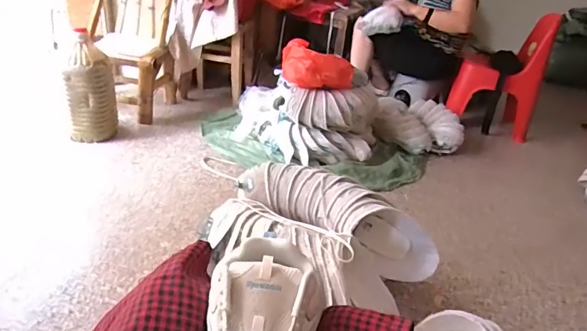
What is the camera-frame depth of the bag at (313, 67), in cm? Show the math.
Edge pixels: (282, 52), (352, 85)
True span across the line of sight ≈ 28.3 cm
Span in pixels = sqrt((352 - 282)^2 + (85 - 52)^2) = 77 px
Focal length ≈ 430 px
Depth = focal length * true span / span in pixels = 430 * 28.3 / 77 = 158.0 cm
